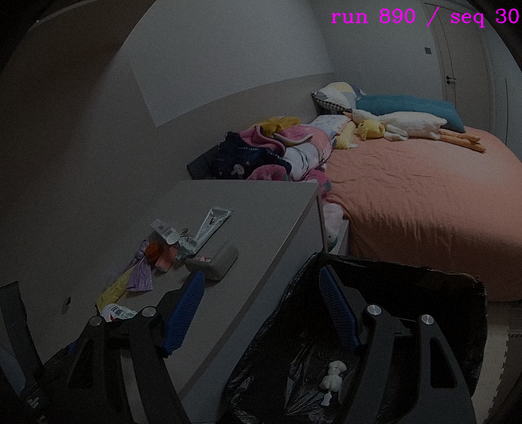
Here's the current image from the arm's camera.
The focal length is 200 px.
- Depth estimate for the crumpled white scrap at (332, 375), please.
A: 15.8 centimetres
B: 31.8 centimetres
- B: 31.8 centimetres
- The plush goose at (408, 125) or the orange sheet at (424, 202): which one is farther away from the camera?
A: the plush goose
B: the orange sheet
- A: the plush goose
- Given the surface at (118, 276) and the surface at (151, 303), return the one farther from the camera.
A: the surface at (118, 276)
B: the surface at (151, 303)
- A: the surface at (118, 276)
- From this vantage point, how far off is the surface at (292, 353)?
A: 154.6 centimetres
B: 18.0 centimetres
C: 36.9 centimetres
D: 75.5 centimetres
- C: 36.9 centimetres
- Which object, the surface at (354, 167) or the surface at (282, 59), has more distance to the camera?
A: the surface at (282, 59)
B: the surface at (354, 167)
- A: the surface at (282, 59)
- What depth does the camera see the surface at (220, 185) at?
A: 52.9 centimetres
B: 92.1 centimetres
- A: 52.9 centimetres
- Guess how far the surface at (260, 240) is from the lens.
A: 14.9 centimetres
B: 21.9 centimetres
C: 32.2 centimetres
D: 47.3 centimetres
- C: 32.2 centimetres
